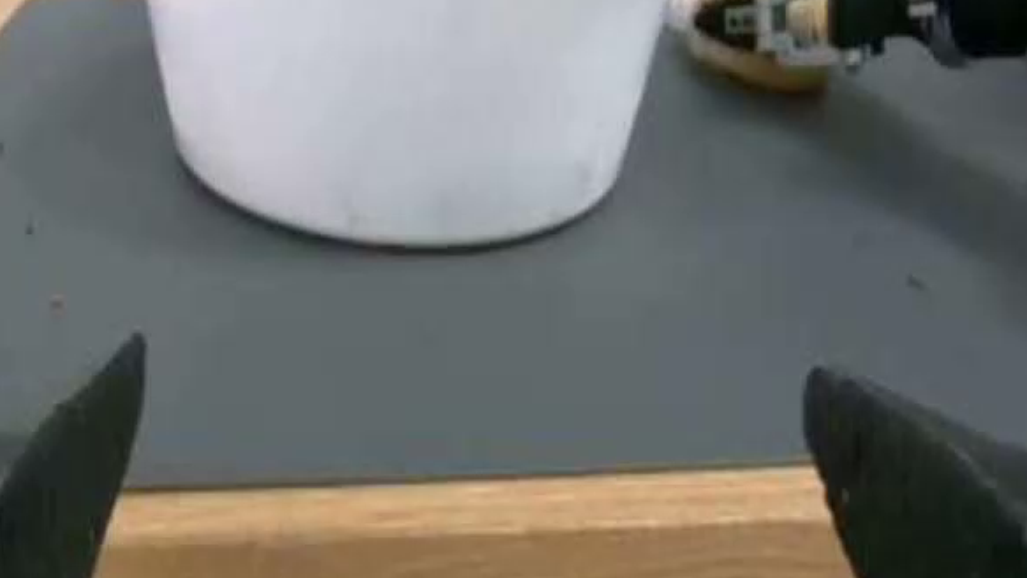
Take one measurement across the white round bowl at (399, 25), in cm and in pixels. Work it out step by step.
Physical size ≈ 18.6 cm
Edges: (150, 8), (654, 44)
Size in the image = √((654 - 150)² + (44 - 8)²) = 505 px
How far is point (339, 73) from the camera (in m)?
0.285
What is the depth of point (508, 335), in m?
0.284
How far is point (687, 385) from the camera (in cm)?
27.0
